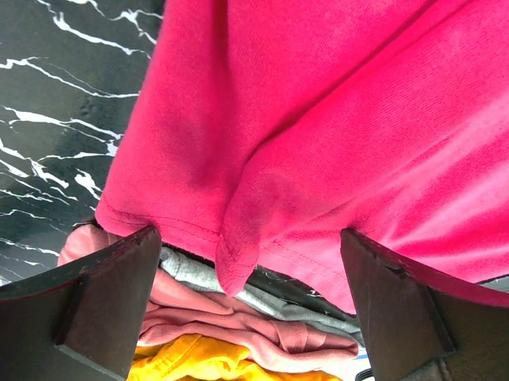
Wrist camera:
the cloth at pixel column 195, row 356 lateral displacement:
3.4 cm to the left.
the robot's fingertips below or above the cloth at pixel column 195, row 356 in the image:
Above.
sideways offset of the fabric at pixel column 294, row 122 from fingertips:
1.4 cm to the right.
